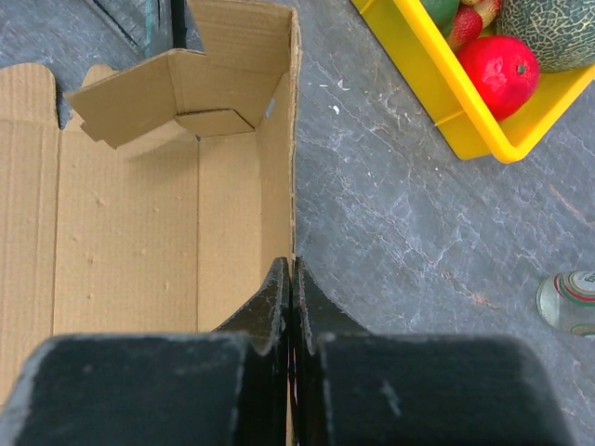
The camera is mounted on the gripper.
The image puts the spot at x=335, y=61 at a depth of 32.5 cm.
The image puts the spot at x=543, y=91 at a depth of 36.0 cm.
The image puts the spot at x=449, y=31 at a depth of 32.0 cm.
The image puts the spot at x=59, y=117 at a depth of 24.3 cm.
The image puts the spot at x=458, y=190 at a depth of 36.2 cm.
